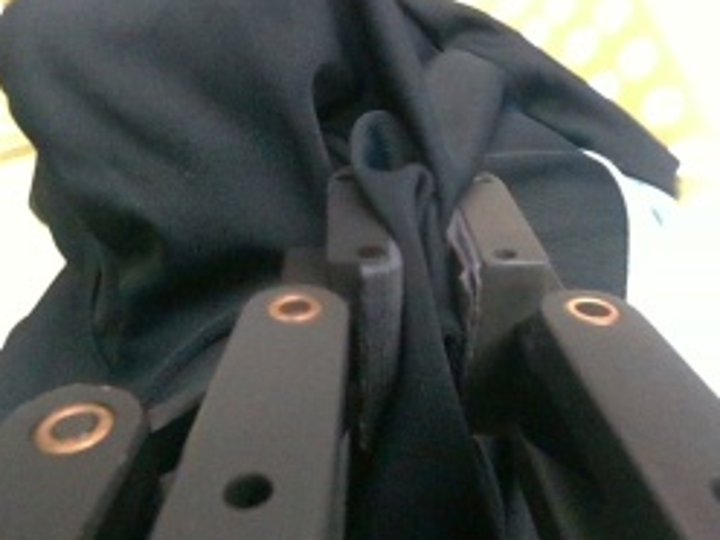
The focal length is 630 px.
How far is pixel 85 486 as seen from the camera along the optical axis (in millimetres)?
56

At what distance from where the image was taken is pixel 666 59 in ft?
0.756

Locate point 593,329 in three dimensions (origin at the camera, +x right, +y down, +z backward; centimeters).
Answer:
(2.8, 0.7, -7.5)

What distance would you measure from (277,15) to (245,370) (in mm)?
86

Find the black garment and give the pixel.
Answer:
(187, 175)

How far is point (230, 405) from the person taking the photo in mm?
64

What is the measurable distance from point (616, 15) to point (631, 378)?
0.213m

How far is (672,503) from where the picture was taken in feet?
0.170

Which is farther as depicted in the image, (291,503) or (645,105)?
(645,105)

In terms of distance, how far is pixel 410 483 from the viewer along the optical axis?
8.5 centimetres

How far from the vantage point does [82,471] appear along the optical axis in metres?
0.057

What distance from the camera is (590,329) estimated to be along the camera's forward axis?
7.5cm

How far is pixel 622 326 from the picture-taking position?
7.6cm

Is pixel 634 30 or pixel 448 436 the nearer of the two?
pixel 448 436

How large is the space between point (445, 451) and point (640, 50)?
20.7cm

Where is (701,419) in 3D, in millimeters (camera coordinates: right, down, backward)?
(34, 15, -61)

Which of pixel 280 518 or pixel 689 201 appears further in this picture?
pixel 689 201

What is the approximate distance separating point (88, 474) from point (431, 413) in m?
0.044
